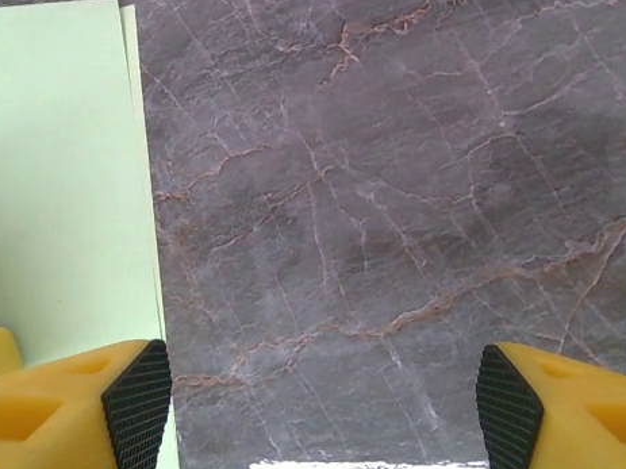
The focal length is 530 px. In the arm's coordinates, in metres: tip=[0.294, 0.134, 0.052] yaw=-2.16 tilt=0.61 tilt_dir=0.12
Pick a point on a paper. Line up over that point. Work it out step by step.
Paper: pixel (20, 211)
Spot straight below the gripper: (390, 309)
Error right in the image ≈ -0.124 m
Error up in the image ≈ 0.020 m
Image right, in the arm's axes = (cos(yaw), sin(yaw)) = (cos(-2.16), sin(-2.16)) = (-0.556, -0.831)
Image up, in the arm's axes = (-sin(yaw), cos(yaw)) = (0.831, -0.556)
Move = error right × image right + error up × image up = -0.124 × (-0.556, -0.831) + 0.020 × (0.831, -0.556) = (0.086, 0.092) m
Target = tip + move = (0.294, 0.134) + (0.086, 0.092) = (0.380, 0.226) m
Length of the move = √(0.086² + 0.092²) = 0.126 m
Lined up to begin with (within 0.02 m)? 0.126 ≥ 0.02, so no
